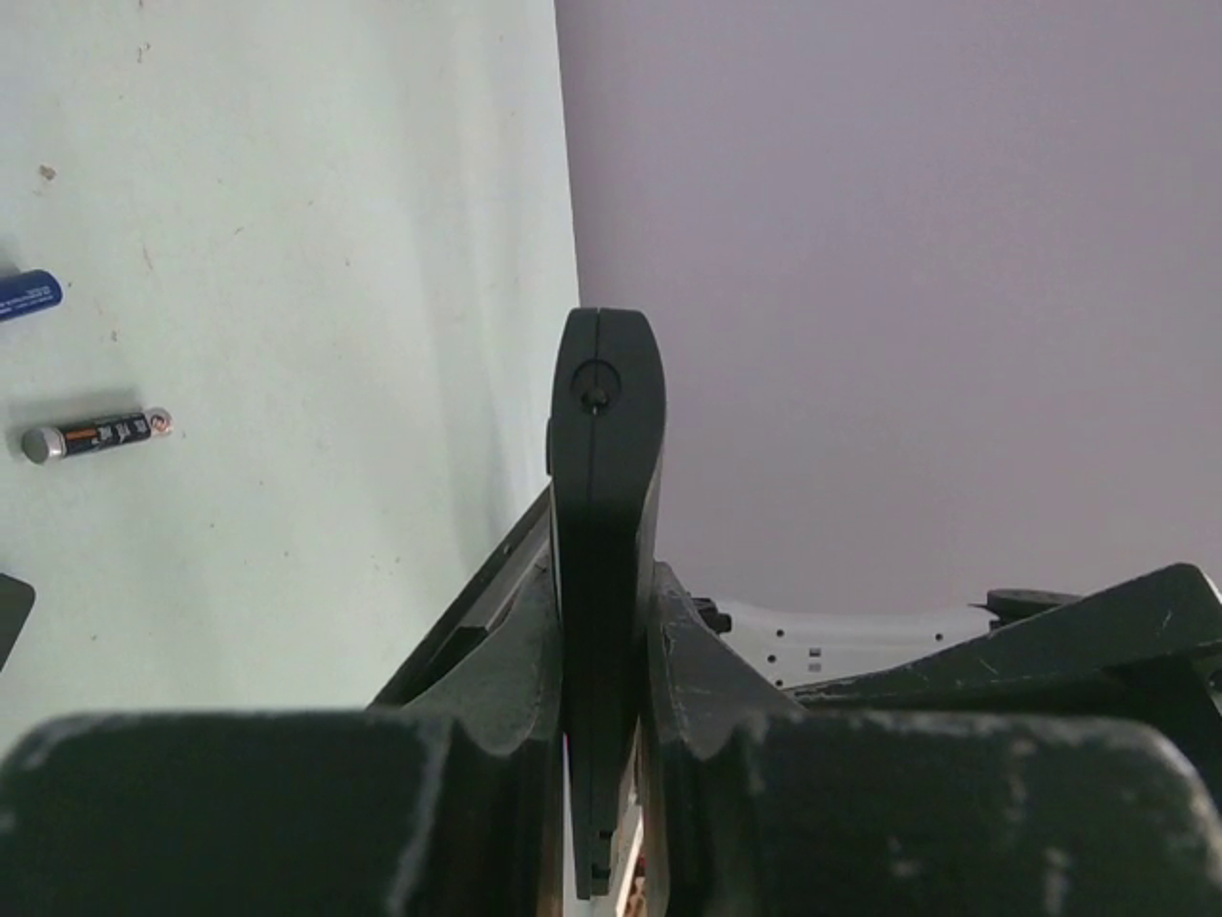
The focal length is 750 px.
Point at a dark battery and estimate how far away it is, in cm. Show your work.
Position in the image: (48, 444)
Endpoints: (23, 449), (170, 418)
Size in the image = sqrt((170 - 23)**2 + (449 - 418)**2) = 150 px
Physical size ~ 4.1 cm
Distance from the camera = focal length * physical size / size in the image = 750 * 4.1 / 150 = 20.5 cm
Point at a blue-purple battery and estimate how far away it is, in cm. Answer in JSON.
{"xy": [31, 291], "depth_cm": 19.1}
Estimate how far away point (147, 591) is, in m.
0.239
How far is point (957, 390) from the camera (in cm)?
72.4
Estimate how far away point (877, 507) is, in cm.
78.8
